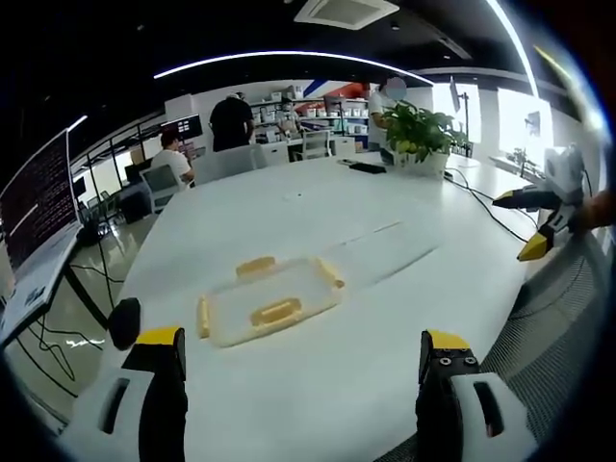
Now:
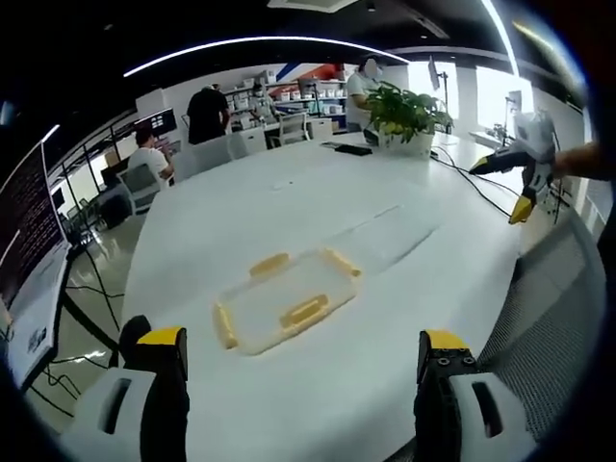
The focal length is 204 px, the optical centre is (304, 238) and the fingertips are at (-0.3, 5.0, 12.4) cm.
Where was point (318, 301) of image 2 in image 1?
[290, 304]
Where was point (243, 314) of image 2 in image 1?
[223, 309]
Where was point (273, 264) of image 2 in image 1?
[259, 266]
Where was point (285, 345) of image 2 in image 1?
[257, 342]
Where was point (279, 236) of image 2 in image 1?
[277, 241]
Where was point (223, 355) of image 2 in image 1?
[197, 344]
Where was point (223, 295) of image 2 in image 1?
[212, 290]
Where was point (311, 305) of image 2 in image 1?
[282, 307]
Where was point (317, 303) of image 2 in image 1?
[289, 306]
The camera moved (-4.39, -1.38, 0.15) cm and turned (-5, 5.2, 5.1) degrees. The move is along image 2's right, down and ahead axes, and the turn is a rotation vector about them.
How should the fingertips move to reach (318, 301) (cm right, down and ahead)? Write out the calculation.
Same point in image 1: (290, 304)
Lens distortion: small
Corrected for the turn = (290, 304) rotated by (5, -5.2, -5.1) degrees = (277, 287)
Disparity in x = 277 − 318 = -41 px
Pixels from centre = 277 − 304 = -27 px
Depth = (focal length × move right − pixels from centre × move ahead) / disparity = (204 × (-4.39) − (-27) × 0.15) / (-41) = (-895.56 − (-4.05)) / (-41) = -891.51 / (-41) = 21.7 cm
Right of the camera ≈ 1.5 cm
Down from the camera ≈ 7.0 cm
Offset = (right, down, depth) − fingertips = (1.5, 7.0, 21.7) − (-0.3, 5.0, 12.4) = (1.8, 2.0, 9.3) cm
Would the fingertips close on that exact spot? no
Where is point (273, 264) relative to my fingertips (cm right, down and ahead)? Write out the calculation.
Same point in image 1: (259, 266)
Lens distortion: small
Corrected for the turn = (259, 266) rotated by (5, -5.2, -5.1) degrees = (242, 253)
Disparity in x = 242 − 273 = -31 px
Pixels from centre = 242 − 304 = -62 px
Depth = (focal length × move right − pixels from centre × move ahead) / disparity = (204 × (-4.39) − (-62) × 0.15) / (-31) = (-895.56 − (-9.3)) / (-31) = -886.26 / (-31) = 28.6 cm
Right of the camera = (x − centre x) × depth / focal length = (273 − 304) × 28.6 / 204 = -4.3 cm
Down from the camera = (y − centre y) × depth / focal length = (264 − 238) × 28.6 / 204 = 3.6 cm
Offset = (right, down, depth) − fingertips = (-4.3, 3.6, 28.6) − (-0.3, 5.0, 12.4) = (-4.0, -1.4, 16.2) cm
Would the fingertips close on that exact spot? no
